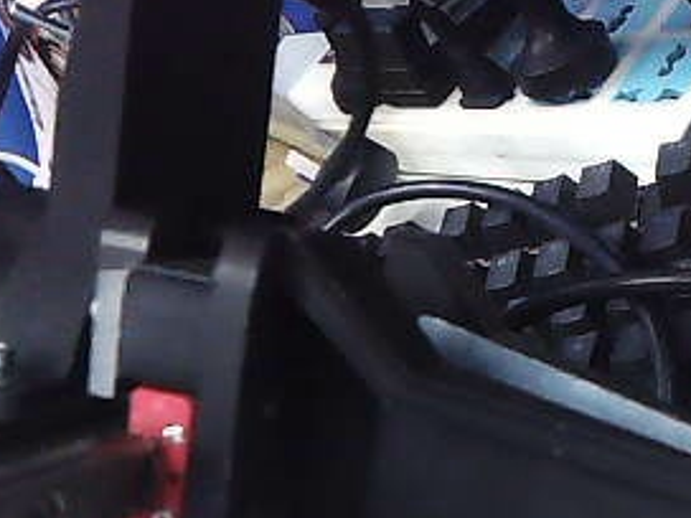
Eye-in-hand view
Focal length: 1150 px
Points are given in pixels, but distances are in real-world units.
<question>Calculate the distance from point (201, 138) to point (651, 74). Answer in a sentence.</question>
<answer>The actual distance between point (201, 138) and point (651, 74) is close to 28.0 centimetres.</answer>
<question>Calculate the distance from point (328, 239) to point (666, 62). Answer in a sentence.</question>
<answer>The actual distance between point (328, 239) and point (666, 62) is close to 29.7 centimetres.</answer>
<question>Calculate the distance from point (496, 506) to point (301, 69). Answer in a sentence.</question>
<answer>The actual distance between point (496, 506) and point (301, 69) is close to 57.1 centimetres.</answer>
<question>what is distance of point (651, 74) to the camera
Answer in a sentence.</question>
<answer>Point (651, 74) sits 42.2 centimetres from the camera.</answer>
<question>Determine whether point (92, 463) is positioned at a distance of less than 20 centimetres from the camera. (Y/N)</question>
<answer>Y</answer>
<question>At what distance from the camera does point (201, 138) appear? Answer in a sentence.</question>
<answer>Point (201, 138) has a depth from the camera of 18.2 centimetres.</answer>
